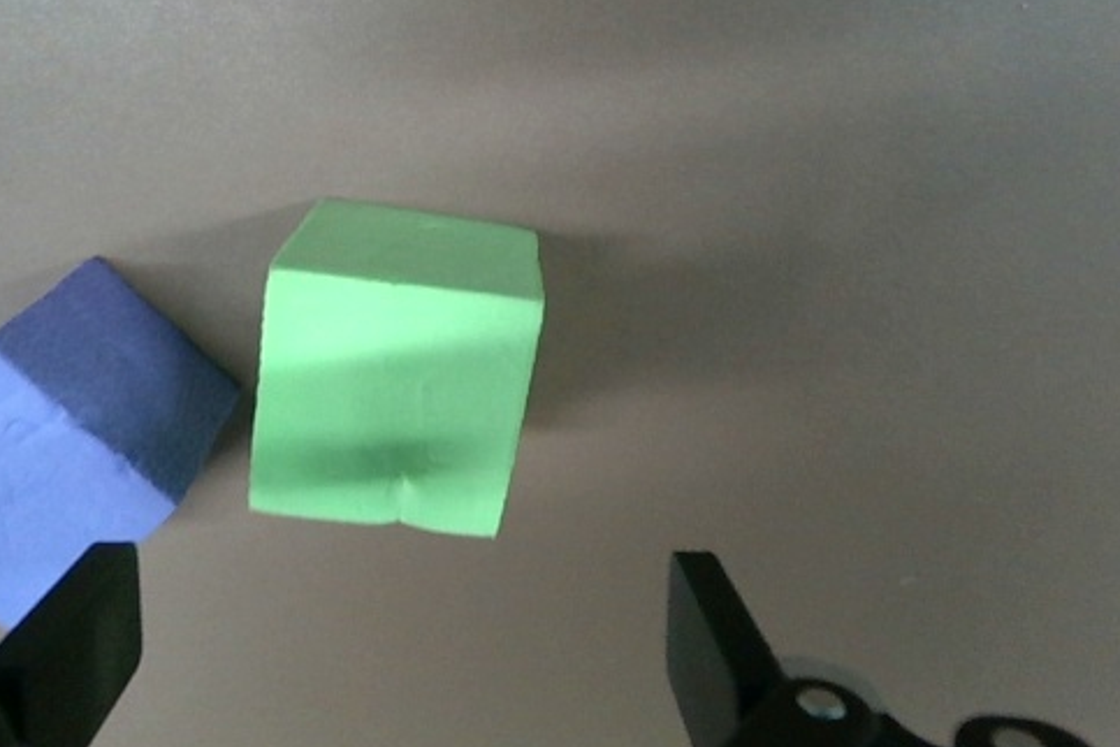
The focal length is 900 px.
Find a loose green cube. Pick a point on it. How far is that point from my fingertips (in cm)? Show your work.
Where the fingertips would meet: at (405, 595), depth ≈ 16.4 cm
Loose green cube: at (395, 367), depth ≈ 19.7 cm
Forward = object depth − fingertip depth = 19.7 − 16.4 = 3.3 cm
Right of the fingertips ≈ -0.4 cm
Down from the fingertips ≈ -3.8 cm
Straight-line distance = √(forward² + right² + down²) = √(3.3² + (-0.4)² + (-3.8)²) = 5.0 cm
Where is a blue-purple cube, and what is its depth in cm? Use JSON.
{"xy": [38, 441], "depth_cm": 20.6}
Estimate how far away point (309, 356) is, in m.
0.196
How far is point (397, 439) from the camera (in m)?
0.203
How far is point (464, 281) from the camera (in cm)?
19.9
